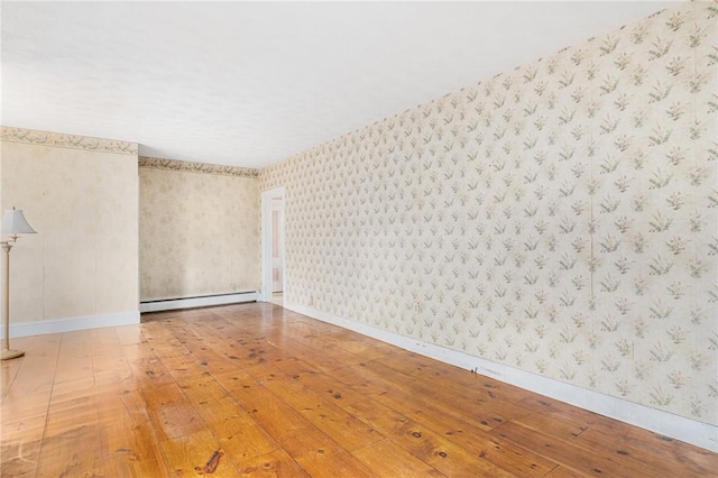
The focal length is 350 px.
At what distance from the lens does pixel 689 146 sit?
2.18 meters

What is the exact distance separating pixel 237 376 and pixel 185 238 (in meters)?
4.21

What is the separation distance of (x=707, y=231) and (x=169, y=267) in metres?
7.11

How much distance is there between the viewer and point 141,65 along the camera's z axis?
2.93m

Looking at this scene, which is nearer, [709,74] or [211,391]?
[709,74]

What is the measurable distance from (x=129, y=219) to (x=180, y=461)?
4487 millimetres

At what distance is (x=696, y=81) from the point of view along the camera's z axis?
215 centimetres

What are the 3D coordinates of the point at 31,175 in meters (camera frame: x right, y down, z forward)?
(-4.38, -0.85, 4.72)

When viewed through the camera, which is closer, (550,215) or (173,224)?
(550,215)

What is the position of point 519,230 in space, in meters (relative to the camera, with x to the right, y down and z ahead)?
(1.36, -0.07, 2.97)

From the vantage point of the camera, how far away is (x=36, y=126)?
4527mm

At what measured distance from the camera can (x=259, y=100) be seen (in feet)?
12.2

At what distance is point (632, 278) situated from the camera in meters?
2.38

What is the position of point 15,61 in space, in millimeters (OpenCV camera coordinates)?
(-2774, -1434, 2844)

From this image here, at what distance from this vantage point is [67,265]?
194 inches

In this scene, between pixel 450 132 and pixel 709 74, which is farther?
pixel 450 132

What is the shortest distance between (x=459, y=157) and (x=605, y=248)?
1504 mm

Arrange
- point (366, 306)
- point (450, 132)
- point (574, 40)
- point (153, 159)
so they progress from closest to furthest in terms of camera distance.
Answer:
point (574, 40) → point (450, 132) → point (366, 306) → point (153, 159)

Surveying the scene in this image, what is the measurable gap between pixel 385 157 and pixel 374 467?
3.30 m

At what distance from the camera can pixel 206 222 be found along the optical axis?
6.88 metres

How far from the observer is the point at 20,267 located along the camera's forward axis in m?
4.65

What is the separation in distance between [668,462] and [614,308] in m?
0.91

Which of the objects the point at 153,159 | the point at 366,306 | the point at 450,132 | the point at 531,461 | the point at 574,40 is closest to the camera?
the point at 531,461
